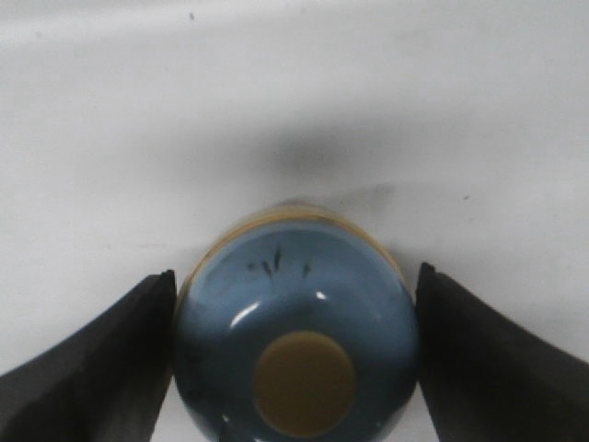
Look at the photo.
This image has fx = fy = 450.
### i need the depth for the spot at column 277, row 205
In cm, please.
About 15.1cm.

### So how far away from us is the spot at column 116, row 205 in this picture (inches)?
About 5.8in.

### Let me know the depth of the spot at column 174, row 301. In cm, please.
About 11.3cm.

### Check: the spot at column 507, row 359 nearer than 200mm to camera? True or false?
True.

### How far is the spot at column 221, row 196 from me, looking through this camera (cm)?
About 15.0cm.

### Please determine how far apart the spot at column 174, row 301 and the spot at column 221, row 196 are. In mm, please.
About 46mm.

